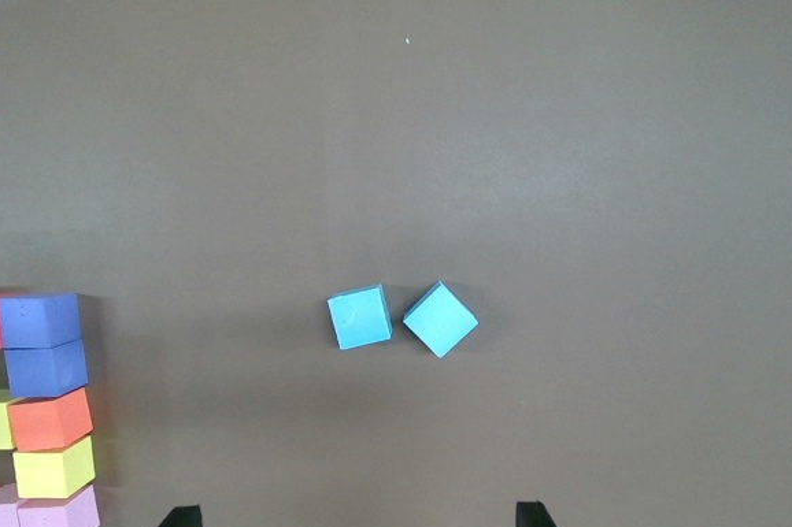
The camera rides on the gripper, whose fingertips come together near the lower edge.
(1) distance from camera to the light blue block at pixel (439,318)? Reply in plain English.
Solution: Seen from the camera, the light blue block at pixel (439,318) lies at a depth of 60.0 centimetres.
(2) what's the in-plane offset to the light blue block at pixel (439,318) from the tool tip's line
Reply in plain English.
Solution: To aim the arm at the light blue block at pixel (439,318), jog it 6.4 centimetres to the right and 1.0 centimetres up.
